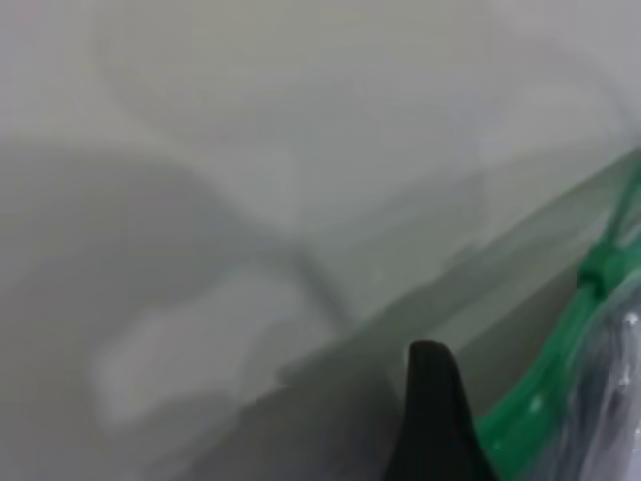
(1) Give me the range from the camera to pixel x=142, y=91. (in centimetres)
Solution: Its depth is about 12.5cm.
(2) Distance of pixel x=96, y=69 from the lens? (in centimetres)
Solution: Looks like 12.1cm.
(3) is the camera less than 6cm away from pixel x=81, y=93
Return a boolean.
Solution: false
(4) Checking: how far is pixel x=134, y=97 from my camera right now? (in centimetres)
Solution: Maybe 12.4cm.
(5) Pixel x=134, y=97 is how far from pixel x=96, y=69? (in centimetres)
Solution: My estimate is 0.9cm.
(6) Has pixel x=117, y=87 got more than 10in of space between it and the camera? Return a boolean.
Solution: false
